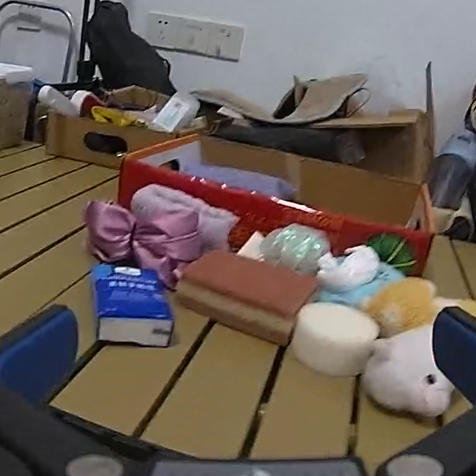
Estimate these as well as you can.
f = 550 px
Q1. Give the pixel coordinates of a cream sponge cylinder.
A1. x=335, y=337

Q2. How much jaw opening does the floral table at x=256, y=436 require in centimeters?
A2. not in the image

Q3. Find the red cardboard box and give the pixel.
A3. x=271, y=214

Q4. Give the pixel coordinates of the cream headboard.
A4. not visible

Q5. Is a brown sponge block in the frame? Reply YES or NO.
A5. YES

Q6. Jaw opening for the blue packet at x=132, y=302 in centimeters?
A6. 5.4

